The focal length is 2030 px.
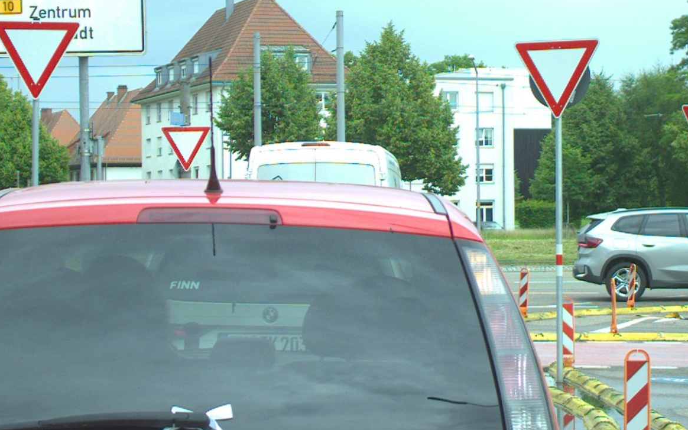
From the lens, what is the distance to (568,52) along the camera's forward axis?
19193 millimetres

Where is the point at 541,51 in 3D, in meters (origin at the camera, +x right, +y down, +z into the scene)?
(1.88, -1.55, 19.28)

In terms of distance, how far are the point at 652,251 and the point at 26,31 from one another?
18501 millimetres

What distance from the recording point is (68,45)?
749 inches

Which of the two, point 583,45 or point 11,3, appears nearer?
point 583,45

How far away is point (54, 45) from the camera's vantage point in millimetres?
19020

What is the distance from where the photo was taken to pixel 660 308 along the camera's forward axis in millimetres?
32288

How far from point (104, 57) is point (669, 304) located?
49.3 ft

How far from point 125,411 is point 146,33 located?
64.4 feet

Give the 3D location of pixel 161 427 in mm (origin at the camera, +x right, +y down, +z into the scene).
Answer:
(-357, 413, 3949)

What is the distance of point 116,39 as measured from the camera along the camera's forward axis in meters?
23.3

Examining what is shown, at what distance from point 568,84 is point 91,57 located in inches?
253

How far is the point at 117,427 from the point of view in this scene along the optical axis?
4.02m

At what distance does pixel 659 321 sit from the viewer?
30269mm

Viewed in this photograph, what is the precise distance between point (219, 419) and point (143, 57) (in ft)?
64.2

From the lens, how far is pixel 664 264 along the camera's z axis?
35.4m

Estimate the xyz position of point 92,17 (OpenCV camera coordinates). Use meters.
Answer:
(-2.87, -2.24, 23.16)

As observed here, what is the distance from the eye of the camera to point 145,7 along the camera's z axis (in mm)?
23293

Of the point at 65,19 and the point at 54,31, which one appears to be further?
the point at 65,19

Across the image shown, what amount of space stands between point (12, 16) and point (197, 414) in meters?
19.5
